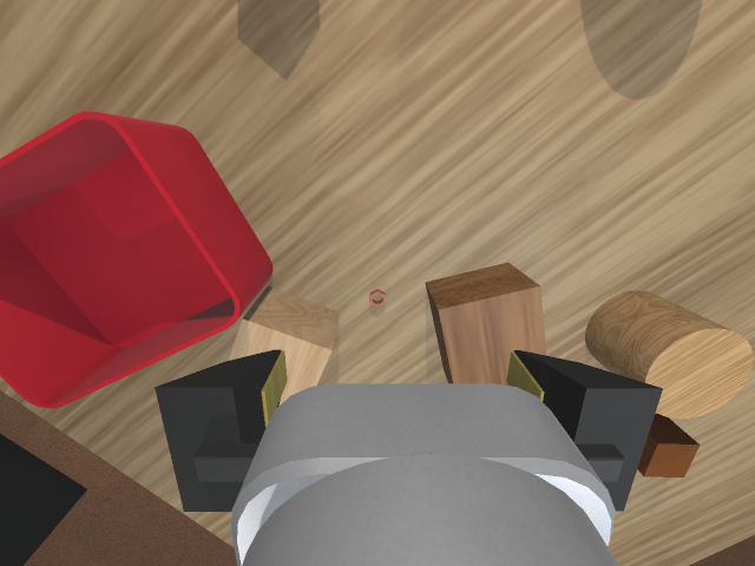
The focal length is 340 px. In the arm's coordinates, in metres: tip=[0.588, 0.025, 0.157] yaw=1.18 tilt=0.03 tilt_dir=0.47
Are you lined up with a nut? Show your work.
Nut: pixel (376, 302)
Going straight down, the gripper lands at: (386, 293)
Offset right in the picture: about -0.006 m
Offset up in the picture: about -0.006 m
Picture right, in the arm's axes = (cos(yaw), sin(yaw)) = (cos(1.18), sin(1.18)) = (0.381, 0.925)
Picture up, in the arm's axes = (-sin(yaw), cos(yaw)) = (-0.925, 0.381)
Move = offset right * picture right + offset up * picture up = -0.006 * (0.381, 0.925) + (-0.006) * (-0.925, 0.381) = (0.003, -0.008) m
New position = tip + move = (0.588, 0.025) + (0.003, -0.008) = (0.591, 0.017) m
Length of the move = sqrt(0.003^2 + (-0.008)^2) = 0.009 m
Lined up (within 0.02 m)? 0.009 < 0.02, so yes
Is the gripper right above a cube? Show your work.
Cube: pixel (290, 334)
Going straight down, the gripper lands at: (386, 293)
Offset right in the picture: about -0.052 m
Offset up in the picture: about -0.004 m
Picture right, in the arm's axes = (cos(yaw), sin(yaw)) = (cos(1.18), sin(1.18)) = (0.381, 0.925)
Picture up, in the arm's axes = (-sin(yaw), cos(yaw)) = (-0.925, 0.381)
Move = offset right * picture right + offset up * picture up = -0.052 * (0.381, 0.925) + (-0.004) * (-0.925, 0.381) = (-0.016, -0.050) m
New position = tip + move = (0.588, 0.025) + (-0.016, -0.050) = (0.572, -0.025) m
Length of the move = sqrt((-0.016)^2 + (-0.050)^2) = 0.052 m
Lined up (within 0.02 m)? 0.052 >= 0.02, so no
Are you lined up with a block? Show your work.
Block: pixel (485, 322)
Going straight down, the gripper lands at: (386, 293)
Offset right in the picture: about 0.052 m
Offset up in the picture: about 0.000 m
Picture right, in the arm's axes = (cos(yaw), sin(yaw)) = (cos(1.18), sin(1.18)) = (0.381, 0.925)
Picture up, in the arm's axes = (-sin(yaw), cos(yaw)) = (-0.925, 0.381)
Move = offset right * picture right + offset up * picture up = 0.052 * (0.381, 0.925) + 0.000 * (-0.925, 0.381) = (0.020, 0.048) m
New position = tip + move = (0.588, 0.025) + (0.020, 0.048) = (0.608, 0.073) m
Length of the move = sqrt(0.020^2 + 0.048^2) = 0.052 m
Lined up (within 0.02 m)? 0.052 >= 0.02, so no
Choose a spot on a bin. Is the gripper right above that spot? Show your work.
Bin: pixel (115, 255)
Going straight down, the gripper lands at: (386, 293)
Offset right in the picture: about -0.165 m
Offset up in the picture: about 0.026 m
Picture right, in the arm's axes = (cos(yaw), sin(yaw)) = (cos(1.18), sin(1.18)) = (0.381, 0.925)
Picture up, in the arm's axes = (-sin(yaw), cos(yaw)) = (-0.925, 0.381)
Move = offset right * picture right + offset up * picture up = -0.165 * (0.381, 0.925) + 0.026 * (-0.925, 0.381) = (-0.087, -0.143) m
New position = tip + move = (0.588, 0.025) + (-0.087, -0.143) = (0.501, -0.118) m
Length of the move = sqrt((-0.087)^2 + (-0.143)^2) = 0.167 m
Lined up (within 0.02 m)? 0.167 >= 0.02, so no
